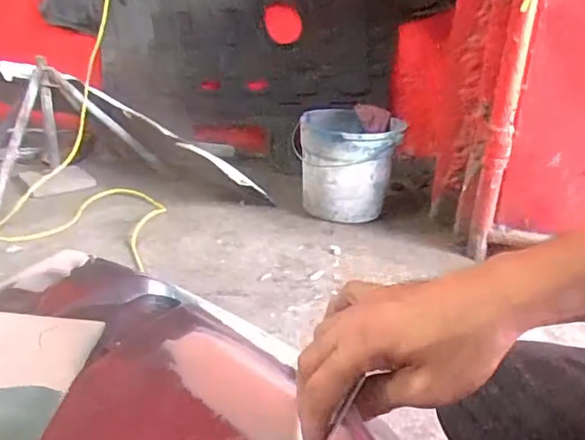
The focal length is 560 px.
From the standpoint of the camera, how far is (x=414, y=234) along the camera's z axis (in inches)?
53.06

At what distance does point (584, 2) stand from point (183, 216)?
3.198 feet

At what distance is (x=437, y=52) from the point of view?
151.1cm

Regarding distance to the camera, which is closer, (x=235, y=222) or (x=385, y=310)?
(x=385, y=310)

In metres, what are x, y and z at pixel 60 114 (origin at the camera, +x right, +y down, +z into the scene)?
(-0.741, -0.336, 1.785)

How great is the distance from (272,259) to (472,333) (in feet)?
2.903

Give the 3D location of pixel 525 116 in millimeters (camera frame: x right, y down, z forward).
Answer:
(467, -207, 1120)

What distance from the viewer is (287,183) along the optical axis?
1749 millimetres

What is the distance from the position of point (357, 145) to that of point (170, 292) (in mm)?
801

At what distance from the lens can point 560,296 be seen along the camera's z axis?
1.101ft

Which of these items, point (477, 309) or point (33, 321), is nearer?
point (33, 321)

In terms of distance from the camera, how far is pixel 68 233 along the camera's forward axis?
4.264 feet

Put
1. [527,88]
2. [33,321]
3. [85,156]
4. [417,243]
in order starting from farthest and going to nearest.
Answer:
[85,156]
[417,243]
[527,88]
[33,321]

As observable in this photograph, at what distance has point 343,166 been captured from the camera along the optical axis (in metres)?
1.323

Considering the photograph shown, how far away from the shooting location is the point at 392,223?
4.680 feet

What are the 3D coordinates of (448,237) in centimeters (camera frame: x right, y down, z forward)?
(37.7, 4.2, 134.5)

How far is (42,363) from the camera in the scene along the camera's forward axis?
25.1cm

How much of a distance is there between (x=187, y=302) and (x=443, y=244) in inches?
33.95

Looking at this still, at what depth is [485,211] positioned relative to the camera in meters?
1.190

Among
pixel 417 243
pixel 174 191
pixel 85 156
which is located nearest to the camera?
pixel 417 243

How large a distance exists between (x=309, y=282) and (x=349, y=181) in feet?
1.122

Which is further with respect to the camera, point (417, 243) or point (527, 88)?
point (417, 243)

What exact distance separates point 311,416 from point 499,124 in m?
0.918
